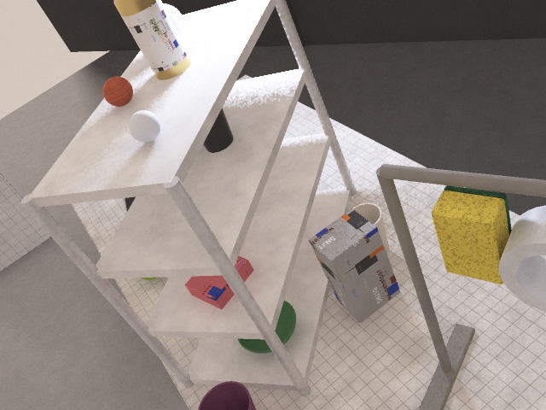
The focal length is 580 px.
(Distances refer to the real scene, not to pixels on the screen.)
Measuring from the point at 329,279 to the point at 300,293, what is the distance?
0.100m

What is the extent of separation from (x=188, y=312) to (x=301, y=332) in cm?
20.8

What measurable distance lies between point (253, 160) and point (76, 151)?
0.261m

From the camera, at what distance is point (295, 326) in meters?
1.019

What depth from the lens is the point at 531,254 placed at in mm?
516

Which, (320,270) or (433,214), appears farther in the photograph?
(320,270)

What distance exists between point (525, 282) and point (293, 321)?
1.674 ft

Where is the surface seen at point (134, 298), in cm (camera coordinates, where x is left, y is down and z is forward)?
(30.3, 20.4, 125.7)

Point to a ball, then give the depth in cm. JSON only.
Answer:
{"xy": [144, 126], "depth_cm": 70.7}

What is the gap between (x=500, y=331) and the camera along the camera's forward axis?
0.888m

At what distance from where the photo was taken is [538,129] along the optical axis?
8.108ft

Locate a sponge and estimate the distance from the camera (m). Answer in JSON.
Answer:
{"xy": [472, 231], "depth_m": 0.550}

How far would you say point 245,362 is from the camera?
100.3cm

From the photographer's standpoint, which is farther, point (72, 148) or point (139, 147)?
point (72, 148)

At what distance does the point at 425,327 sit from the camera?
3.088 feet

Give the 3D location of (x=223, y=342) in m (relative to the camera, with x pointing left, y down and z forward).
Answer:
(0.090, 0.251, 1.054)

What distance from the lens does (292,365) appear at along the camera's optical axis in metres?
0.878

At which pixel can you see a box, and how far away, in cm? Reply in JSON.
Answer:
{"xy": [356, 264], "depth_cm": 92.0}

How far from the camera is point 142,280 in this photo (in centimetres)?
129.0

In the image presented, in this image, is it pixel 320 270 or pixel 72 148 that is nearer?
pixel 72 148
